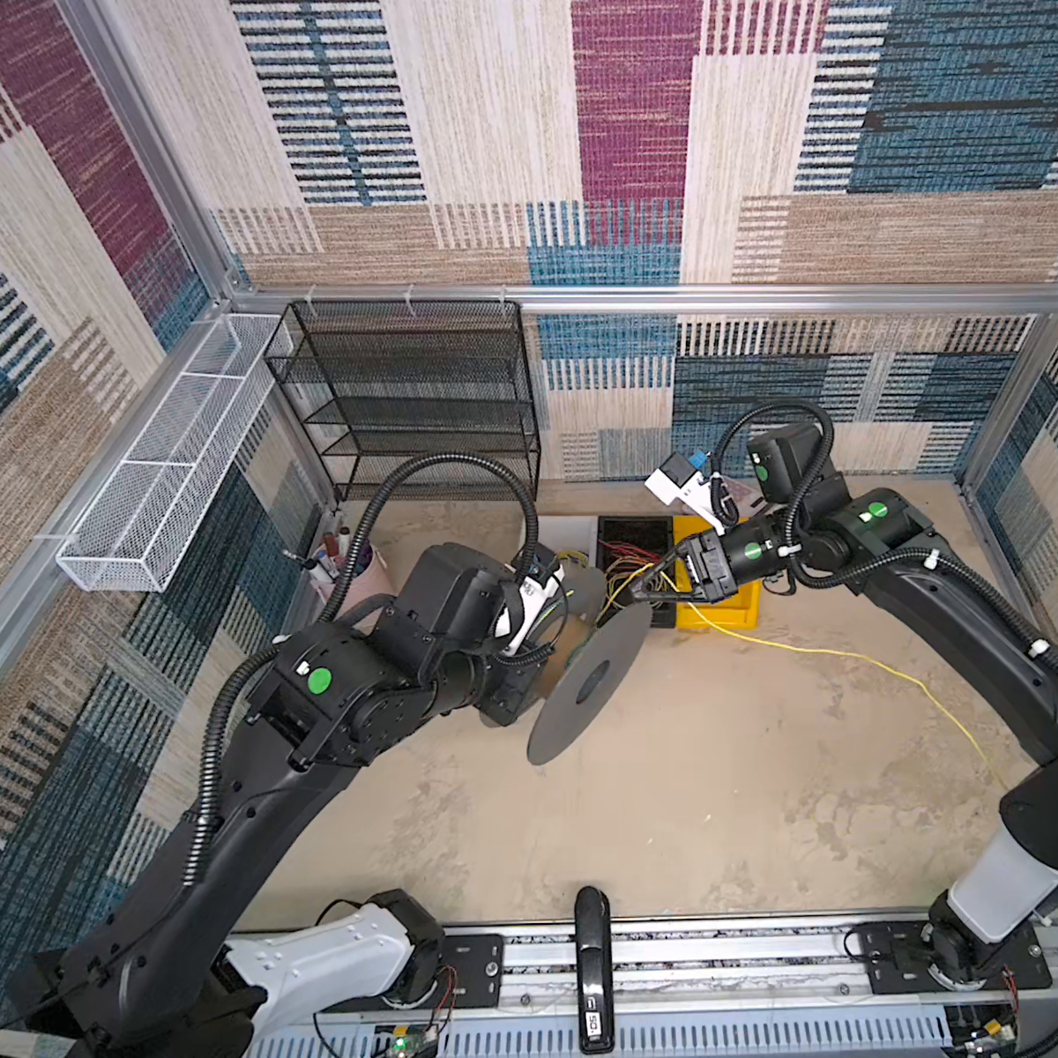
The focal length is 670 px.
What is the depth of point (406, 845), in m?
0.833
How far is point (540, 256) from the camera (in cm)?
94.0
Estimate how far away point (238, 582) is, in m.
0.970
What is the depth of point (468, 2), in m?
0.713
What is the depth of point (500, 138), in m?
0.817
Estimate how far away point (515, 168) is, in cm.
84.6
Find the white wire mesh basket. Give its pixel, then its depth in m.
(140, 526), 0.718 m
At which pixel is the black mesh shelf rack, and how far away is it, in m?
(368, 378), 1.085 m
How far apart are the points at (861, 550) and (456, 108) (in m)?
0.700
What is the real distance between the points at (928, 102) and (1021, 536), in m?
0.689
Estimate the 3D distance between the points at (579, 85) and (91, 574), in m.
0.746
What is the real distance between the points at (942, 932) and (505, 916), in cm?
47.2
